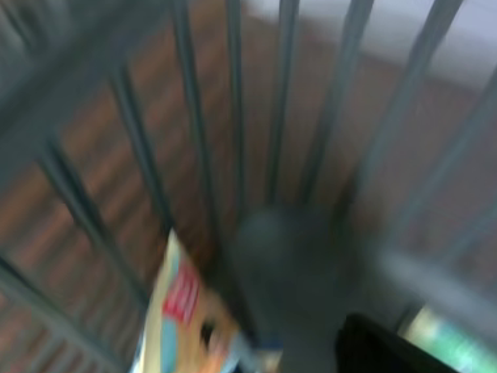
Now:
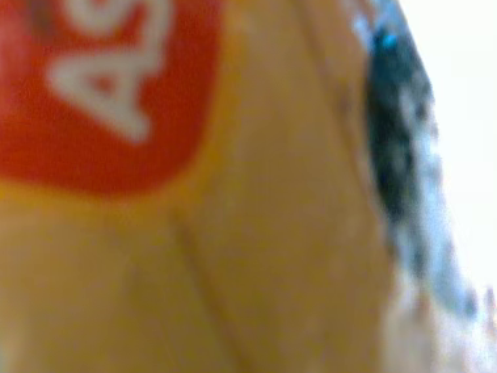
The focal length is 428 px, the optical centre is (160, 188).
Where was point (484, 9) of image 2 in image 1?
out of view
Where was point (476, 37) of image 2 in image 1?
out of view
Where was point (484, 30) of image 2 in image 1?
out of view
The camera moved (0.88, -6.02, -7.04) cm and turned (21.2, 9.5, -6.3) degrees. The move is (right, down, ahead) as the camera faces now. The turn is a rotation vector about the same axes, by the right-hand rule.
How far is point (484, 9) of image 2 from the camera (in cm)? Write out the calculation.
Same point in image 1: out of view, so can't triangulate
Depth ~ 34.9 cm
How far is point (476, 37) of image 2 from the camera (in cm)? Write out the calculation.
Same point in image 1: out of view, so can't triangulate
Depth ~ 35.6 cm
